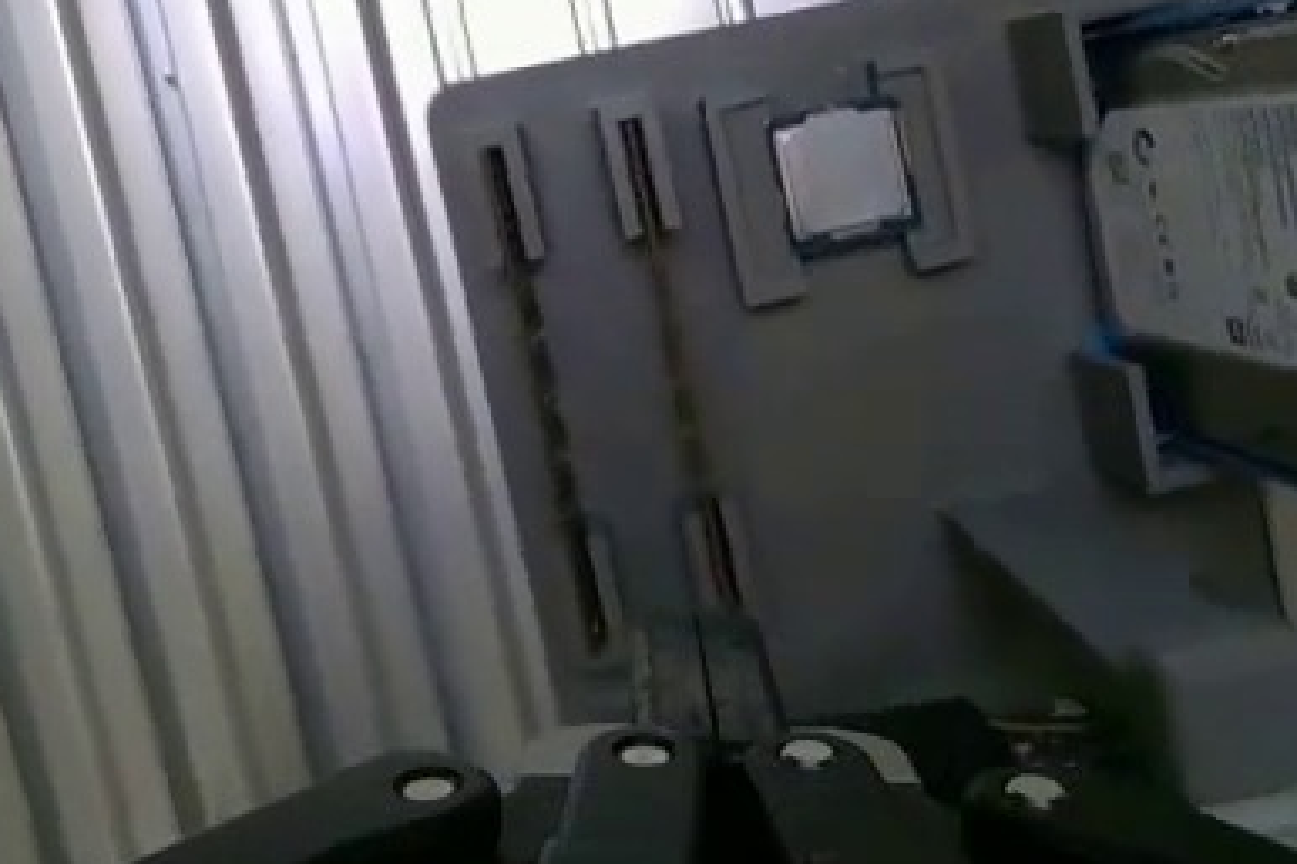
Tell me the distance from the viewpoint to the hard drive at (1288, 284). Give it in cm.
27.3 cm
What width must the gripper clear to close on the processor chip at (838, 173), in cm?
3.3 cm
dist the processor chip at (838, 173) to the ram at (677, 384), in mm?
71 mm
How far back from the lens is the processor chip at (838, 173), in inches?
13.7 in
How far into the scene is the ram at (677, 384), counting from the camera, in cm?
36.1 cm
